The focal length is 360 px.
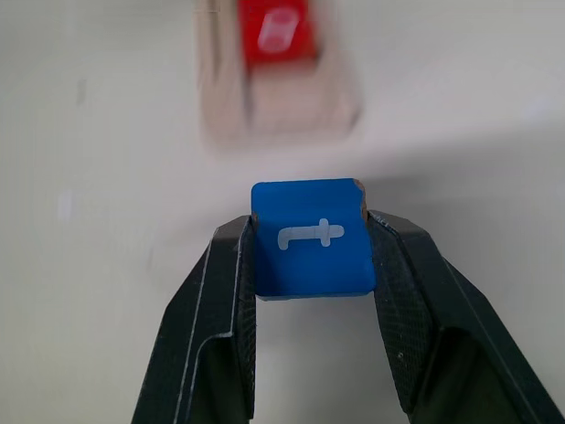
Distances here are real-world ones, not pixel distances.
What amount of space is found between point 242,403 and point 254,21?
0.151 m

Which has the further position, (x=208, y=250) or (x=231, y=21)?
(x=231, y=21)

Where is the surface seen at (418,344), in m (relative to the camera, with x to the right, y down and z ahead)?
(0.024, 0.023, 0.064)

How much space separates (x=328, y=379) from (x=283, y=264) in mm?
29

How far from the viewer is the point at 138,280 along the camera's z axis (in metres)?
0.119

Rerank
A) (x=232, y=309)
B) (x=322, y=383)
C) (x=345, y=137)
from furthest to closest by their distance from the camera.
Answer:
(x=345, y=137) → (x=322, y=383) → (x=232, y=309)

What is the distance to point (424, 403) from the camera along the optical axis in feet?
0.217

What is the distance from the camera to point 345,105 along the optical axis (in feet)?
0.478

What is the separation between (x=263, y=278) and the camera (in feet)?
0.300

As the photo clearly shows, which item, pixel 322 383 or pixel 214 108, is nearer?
pixel 322 383

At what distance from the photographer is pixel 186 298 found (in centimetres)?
6.5

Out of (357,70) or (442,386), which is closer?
(442,386)

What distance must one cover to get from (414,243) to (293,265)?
3.0 cm

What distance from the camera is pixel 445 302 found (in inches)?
2.44

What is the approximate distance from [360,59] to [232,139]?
6.6 cm

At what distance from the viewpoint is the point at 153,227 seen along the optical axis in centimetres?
12.7

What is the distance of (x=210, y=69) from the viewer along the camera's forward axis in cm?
15.3

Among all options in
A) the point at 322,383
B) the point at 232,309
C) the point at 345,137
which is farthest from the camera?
the point at 345,137

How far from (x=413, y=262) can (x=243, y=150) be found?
0.286 feet

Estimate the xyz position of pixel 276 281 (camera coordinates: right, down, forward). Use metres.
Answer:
(-0.002, 0.018, 0.091)

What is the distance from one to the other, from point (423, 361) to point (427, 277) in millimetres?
15

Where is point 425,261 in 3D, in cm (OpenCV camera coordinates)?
(2.7, 1.0, 6.9)

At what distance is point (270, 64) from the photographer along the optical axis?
15.3cm
